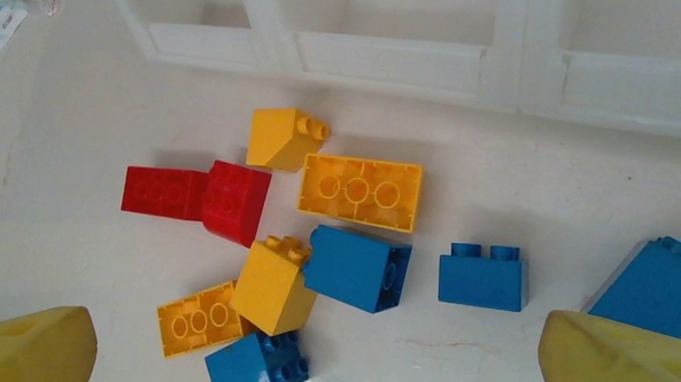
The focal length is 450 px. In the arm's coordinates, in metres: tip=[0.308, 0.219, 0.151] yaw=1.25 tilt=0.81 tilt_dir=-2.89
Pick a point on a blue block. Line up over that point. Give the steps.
Blue block: pixel (357, 270)
Going straight down, the gripper lands at: (445, 295)
Gap right in the image: about -0.039 m
Gap up in the image: about 0.009 m
Image right, in the arm's axes = (cos(yaw), sin(yaw)) = (cos(1.25), sin(1.25)) = (0.315, 0.949)
Image up, in the arm's axes = (-sin(yaw), cos(yaw)) = (-0.949, 0.315)
Move = gap right * image right + gap up * image up = -0.039 * (0.315, 0.949) + 0.009 * (-0.949, 0.315) = (-0.021, -0.034) m
Target = tip + move = (0.308, 0.219) + (-0.021, -0.034) = (0.287, 0.185) m
Distance to move = sqrt((-0.021)^2 + (-0.034)^2) = 0.040 m
Lined up already (within 0.02 m)? 0.040 >= 0.02, so no
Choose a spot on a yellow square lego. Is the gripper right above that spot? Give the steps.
Yellow square lego: pixel (271, 296)
Going straight down, the gripper lands at: (445, 295)
Gap right in the image: about -0.087 m
Gap up in the image: about -0.006 m
Image right, in the arm's axes = (cos(yaw), sin(yaw)) = (cos(1.25), sin(1.25)) = (0.315, 0.949)
Image up, in the arm's axes = (-sin(yaw), cos(yaw)) = (-0.949, 0.315)
Move = gap right * image right + gap up * image up = -0.087 * (0.315, 0.949) + (-0.006) * (-0.949, 0.315) = (-0.022, -0.084) m
Target = tip + move = (0.308, 0.219) + (-0.022, -0.084) = (0.286, 0.135) m
Distance to move = sqrt((-0.022)^2 + (-0.084)^2) = 0.087 m
Lined up (within 0.02 m)? 0.087 >= 0.02, so no
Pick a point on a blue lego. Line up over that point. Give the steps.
Blue lego: pixel (493, 283)
Going straight down, the gripper lands at: (445, 295)
Gap right in the image: about 0.019 m
Gap up in the image: about 0.005 m
Image right, in the arm's axes = (cos(yaw), sin(yaw)) = (cos(1.25), sin(1.25)) = (0.315, 0.949)
Image up, in the arm's axes = (-sin(yaw), cos(yaw)) = (-0.949, 0.315)
Move = gap right * image right + gap up * image up = 0.019 * (0.315, 0.949) + 0.005 * (-0.949, 0.315) = (0.001, 0.020) m
Target = tip + move = (0.308, 0.219) + (0.001, 0.020) = (0.309, 0.239) m
Distance to move = sqrt(0.001^2 + 0.020^2) = 0.02002 m
Lined up already (within 0.02 m)? 0.02002 >= 0.02, so no
